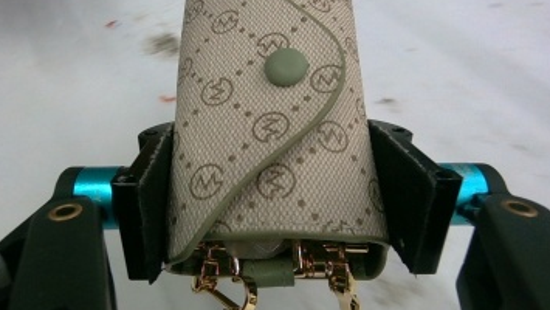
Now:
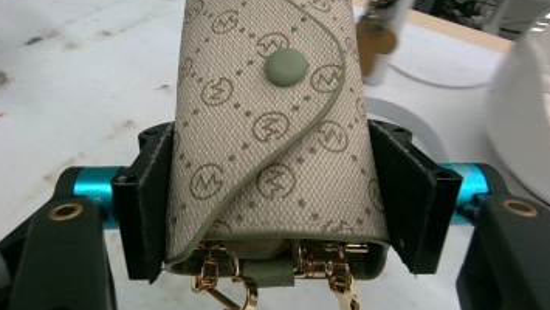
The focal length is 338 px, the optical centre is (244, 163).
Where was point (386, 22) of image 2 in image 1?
out of view
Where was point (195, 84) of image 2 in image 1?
moved
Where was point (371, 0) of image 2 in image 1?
out of view
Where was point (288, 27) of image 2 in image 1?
moved
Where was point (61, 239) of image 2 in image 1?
on the gripper
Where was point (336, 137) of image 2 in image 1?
moved
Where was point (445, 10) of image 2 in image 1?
out of view
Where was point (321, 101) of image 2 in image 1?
moved
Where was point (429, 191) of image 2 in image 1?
on the gripper
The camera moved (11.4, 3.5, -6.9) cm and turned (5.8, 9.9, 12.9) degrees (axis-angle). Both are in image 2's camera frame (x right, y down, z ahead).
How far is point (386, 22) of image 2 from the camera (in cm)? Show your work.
Match in image 1: out of view, so can't triangulate
Depth ≈ 22.9 cm
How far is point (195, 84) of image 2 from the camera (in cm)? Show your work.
Match in image 1: it moved, so can't triangulate
Depth ≈ 9.7 cm
